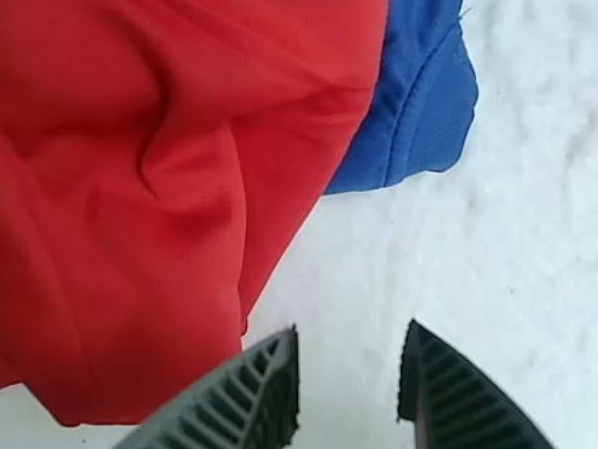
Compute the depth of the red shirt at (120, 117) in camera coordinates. ~18.0 centimeters.
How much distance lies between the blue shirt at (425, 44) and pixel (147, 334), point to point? ~12.4 centimeters.
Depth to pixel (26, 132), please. ~17.5 centimeters.
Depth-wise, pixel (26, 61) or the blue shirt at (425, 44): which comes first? Pixel (26, 61).
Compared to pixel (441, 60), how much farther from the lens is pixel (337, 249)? ~4.2 centimeters.
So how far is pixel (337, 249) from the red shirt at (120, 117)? ~10.3 centimeters.
